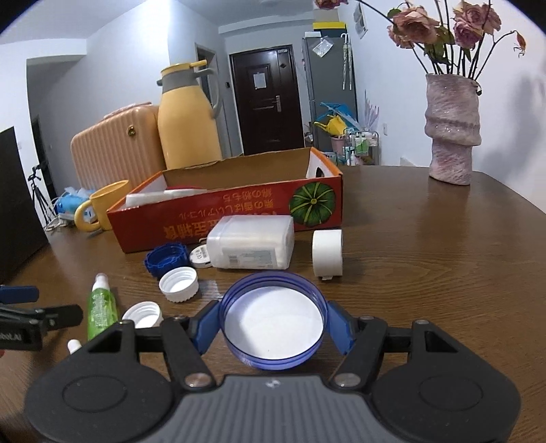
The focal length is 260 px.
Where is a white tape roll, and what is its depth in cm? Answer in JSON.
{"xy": [328, 257], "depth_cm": 22.0}
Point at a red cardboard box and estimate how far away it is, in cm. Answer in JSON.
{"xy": [239, 208], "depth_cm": 30.9}
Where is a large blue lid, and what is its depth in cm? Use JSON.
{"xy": [273, 320], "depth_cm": 13.7}
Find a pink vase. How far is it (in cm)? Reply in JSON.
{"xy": [452, 130], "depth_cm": 37.8}
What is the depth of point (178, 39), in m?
2.171
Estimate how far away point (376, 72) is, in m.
1.516
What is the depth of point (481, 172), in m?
0.524
